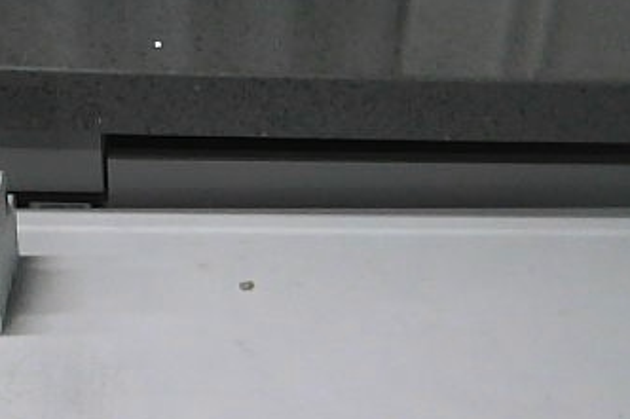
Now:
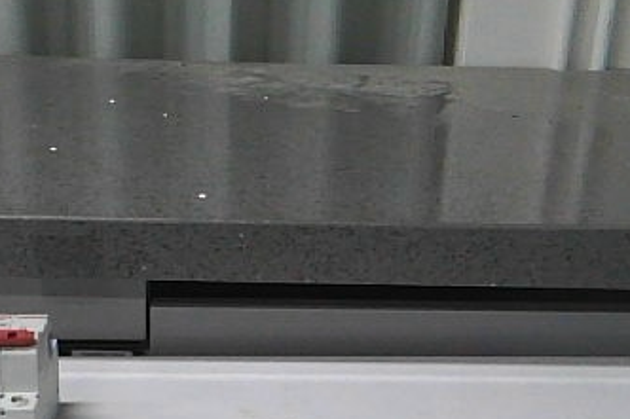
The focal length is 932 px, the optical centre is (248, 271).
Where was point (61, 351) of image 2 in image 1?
[19, 203]
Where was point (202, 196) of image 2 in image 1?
[157, 44]
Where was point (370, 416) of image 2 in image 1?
[323, 268]
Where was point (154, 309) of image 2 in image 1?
[111, 162]
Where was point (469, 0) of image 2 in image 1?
out of view
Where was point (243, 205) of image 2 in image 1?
[200, 55]
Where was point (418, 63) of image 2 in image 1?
out of view
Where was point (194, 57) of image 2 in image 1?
out of view
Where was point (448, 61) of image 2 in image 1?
out of view
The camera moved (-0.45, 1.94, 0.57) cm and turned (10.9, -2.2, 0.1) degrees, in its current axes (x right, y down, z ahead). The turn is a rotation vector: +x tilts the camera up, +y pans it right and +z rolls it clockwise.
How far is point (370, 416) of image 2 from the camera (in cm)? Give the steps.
In image 1: (323, 268)
Lens distortion: small
With the camera's turn undone = (323, 268) rotated by (-10.9, 2.2, -0.1) degrees = (361, 448)
Disparity in y = 448 − 416 = 32 px
Pixels from centre = 448 − 271 = 177 px
Depth = (focal length × move down − pixels from centre × move ahead) / disparity = (932 × 1.94 − 177 × 0.57) / 32 = (1808.08 − 100.89) / 32 = 1707.19 / 32 = 53.3 cm
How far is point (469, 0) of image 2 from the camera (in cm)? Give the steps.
In image 1: out of view, so can't triangulate
Depth ≈ 108.7 cm
